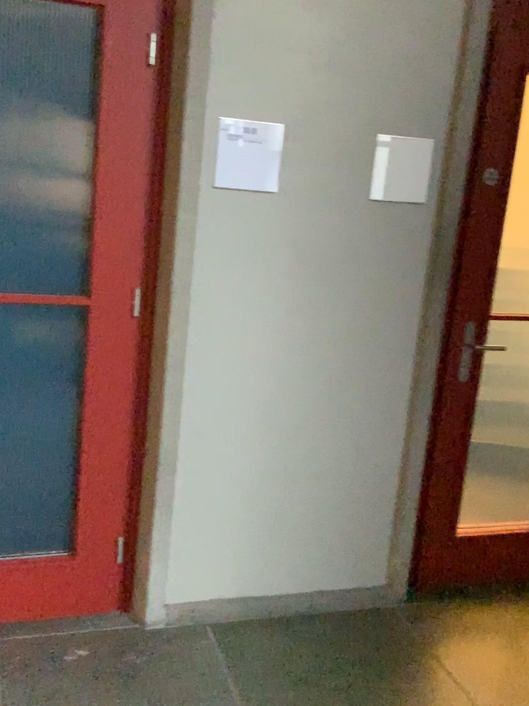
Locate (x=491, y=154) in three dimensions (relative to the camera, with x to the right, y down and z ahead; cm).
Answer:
(81, -71, 277)

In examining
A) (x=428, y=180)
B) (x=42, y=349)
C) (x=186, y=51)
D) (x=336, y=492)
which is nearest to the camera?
(x=186, y=51)

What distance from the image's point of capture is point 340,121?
2498mm

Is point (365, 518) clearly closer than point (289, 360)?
No

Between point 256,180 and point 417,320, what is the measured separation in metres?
0.78

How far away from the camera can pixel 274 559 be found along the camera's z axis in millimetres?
2849

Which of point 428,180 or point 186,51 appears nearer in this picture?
point 186,51

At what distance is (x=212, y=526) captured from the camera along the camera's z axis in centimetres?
273

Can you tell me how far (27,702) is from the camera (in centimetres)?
230

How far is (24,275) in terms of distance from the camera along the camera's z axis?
2.39 metres

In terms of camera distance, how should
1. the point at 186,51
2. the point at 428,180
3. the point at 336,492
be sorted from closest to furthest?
the point at 186,51, the point at 428,180, the point at 336,492

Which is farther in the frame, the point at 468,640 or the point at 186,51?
the point at 468,640

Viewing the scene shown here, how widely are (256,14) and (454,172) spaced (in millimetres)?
893

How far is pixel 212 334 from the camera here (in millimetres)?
2551

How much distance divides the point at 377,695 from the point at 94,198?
1.77m

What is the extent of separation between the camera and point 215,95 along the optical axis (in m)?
2.34

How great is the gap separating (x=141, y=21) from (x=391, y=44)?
0.80m

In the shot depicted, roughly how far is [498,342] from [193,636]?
1.53 m

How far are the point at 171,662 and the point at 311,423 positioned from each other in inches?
35.3

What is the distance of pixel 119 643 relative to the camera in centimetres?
261

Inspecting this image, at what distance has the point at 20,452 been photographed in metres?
2.52

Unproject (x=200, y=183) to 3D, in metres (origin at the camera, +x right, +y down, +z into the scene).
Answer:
(-0.20, -0.52, 2.39)

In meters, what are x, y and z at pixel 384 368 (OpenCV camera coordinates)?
(0.43, 0.05, 2.78)
